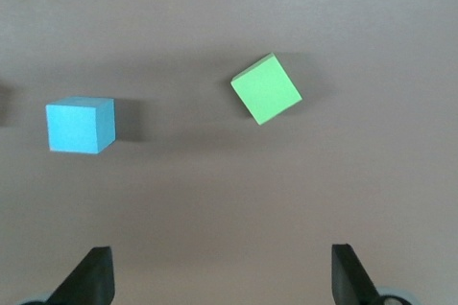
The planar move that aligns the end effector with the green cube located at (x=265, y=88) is 33 mm right and 59 mm up.
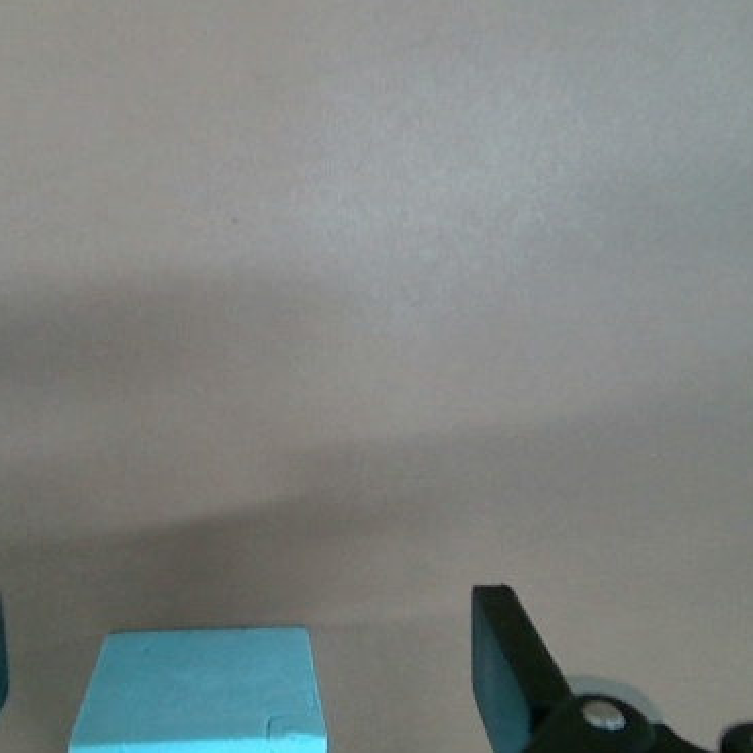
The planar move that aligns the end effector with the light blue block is 13 mm left and 47 mm down.
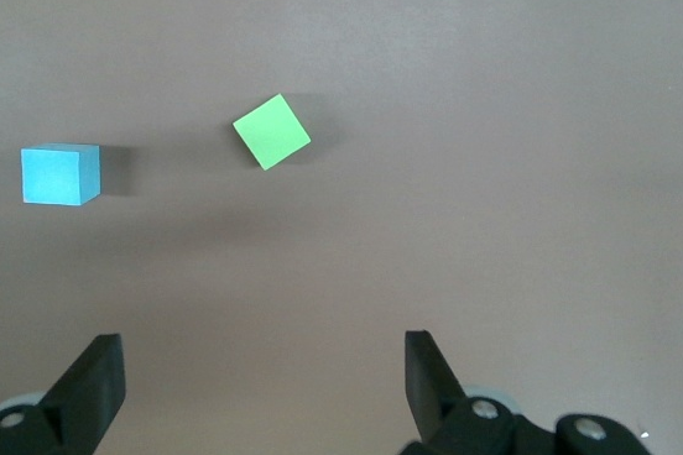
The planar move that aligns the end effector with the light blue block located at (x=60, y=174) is 237 mm left and 8 mm up.
